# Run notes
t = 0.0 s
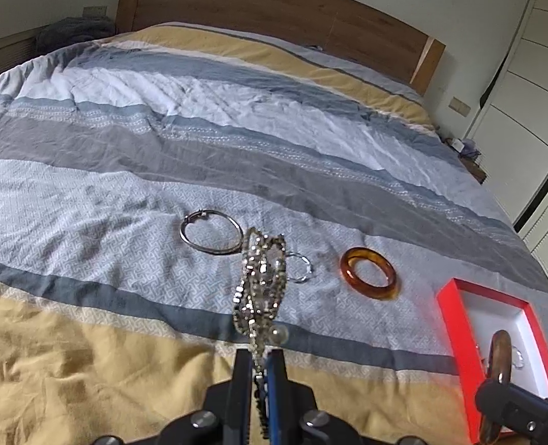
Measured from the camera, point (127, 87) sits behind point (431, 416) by 16.3 inches.
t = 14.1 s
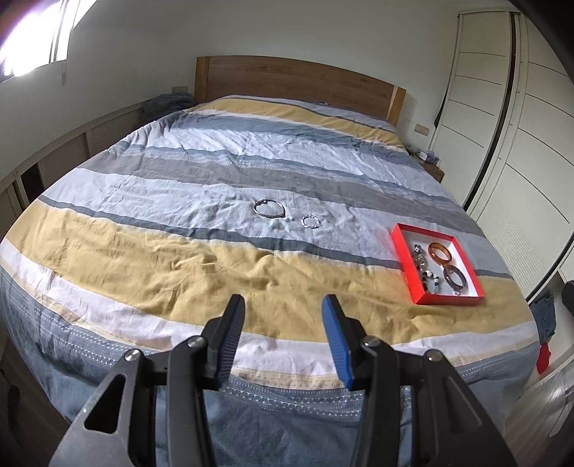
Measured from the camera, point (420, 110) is 60.9 inches away.
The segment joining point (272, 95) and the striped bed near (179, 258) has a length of 69.2 inches.
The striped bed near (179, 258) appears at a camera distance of 13.5 inches.
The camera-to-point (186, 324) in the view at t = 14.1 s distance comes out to 10.5 inches.
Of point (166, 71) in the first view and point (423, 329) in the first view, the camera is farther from point (166, 71) in the first view.
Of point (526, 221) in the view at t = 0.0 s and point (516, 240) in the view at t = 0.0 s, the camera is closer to point (516, 240) in the view at t = 0.0 s.
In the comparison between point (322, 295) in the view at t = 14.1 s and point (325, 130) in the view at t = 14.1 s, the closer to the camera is point (322, 295) in the view at t = 14.1 s.
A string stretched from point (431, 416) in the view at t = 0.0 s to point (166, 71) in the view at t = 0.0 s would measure 39.8 inches.
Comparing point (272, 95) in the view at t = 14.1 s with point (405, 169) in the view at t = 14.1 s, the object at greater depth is point (272, 95) in the view at t = 14.1 s.
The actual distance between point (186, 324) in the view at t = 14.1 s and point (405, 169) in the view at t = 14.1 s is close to 45.1 inches.
